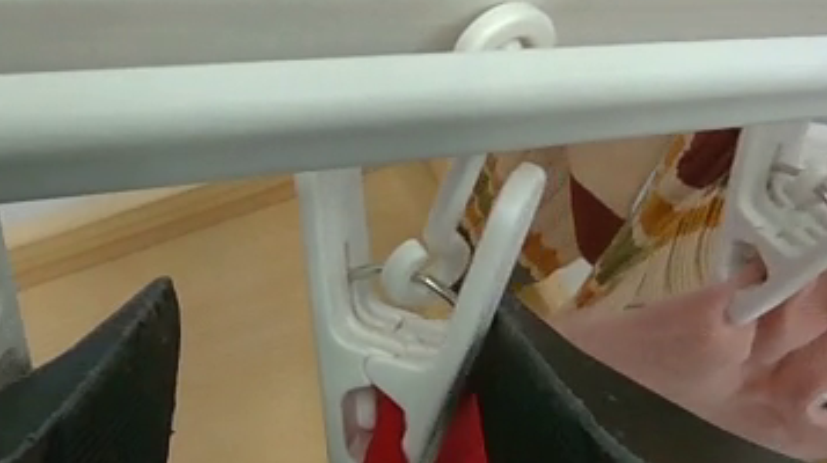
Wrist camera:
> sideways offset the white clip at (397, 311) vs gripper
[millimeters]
Right by 11 millimeters
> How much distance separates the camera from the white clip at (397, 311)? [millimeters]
~130 millimeters
